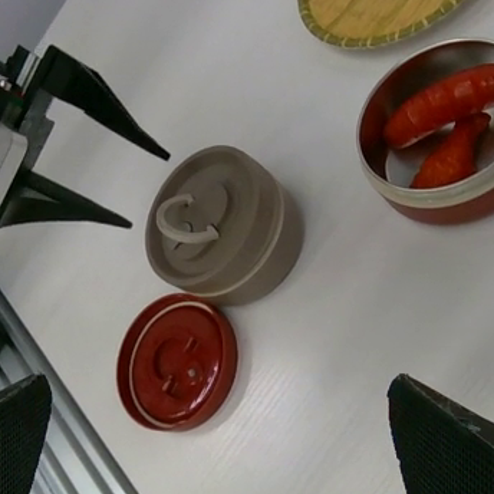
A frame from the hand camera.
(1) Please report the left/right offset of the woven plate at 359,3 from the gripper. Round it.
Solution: 5 in to the right, more or less.
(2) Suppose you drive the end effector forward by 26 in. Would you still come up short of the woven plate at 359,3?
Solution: Nope
